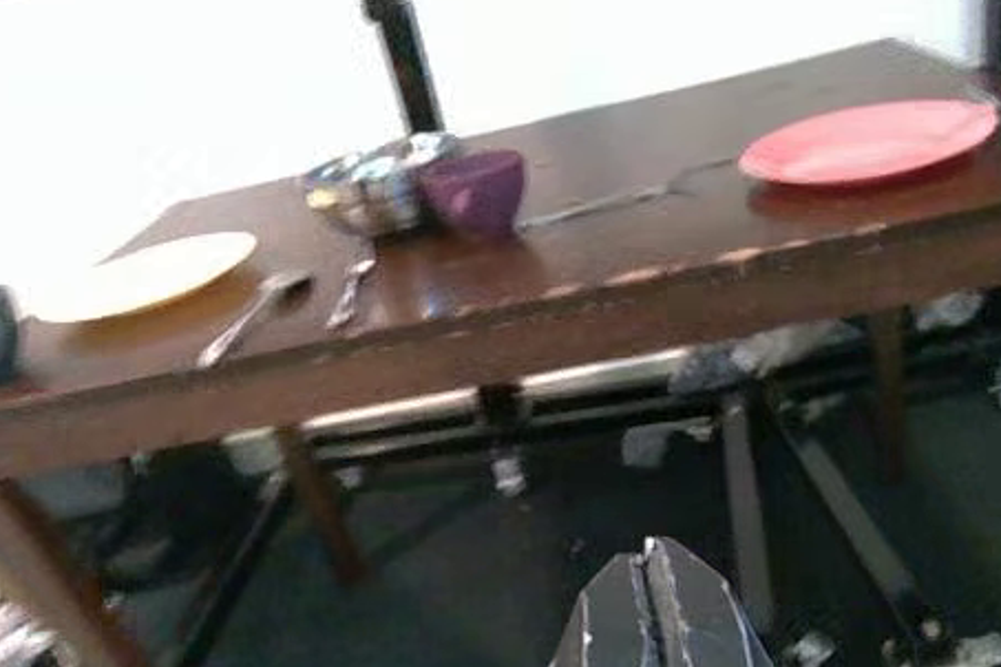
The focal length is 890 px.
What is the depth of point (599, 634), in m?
0.089
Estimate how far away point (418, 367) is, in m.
0.665
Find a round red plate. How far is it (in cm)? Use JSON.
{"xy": [869, 142], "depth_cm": 75.4}
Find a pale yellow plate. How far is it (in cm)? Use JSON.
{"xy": [135, 274], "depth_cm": 87.8}
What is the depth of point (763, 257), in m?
0.616
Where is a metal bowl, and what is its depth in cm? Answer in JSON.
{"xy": [367, 184], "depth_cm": 82.2}
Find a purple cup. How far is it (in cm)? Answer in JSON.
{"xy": [476, 193], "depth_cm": 74.6}
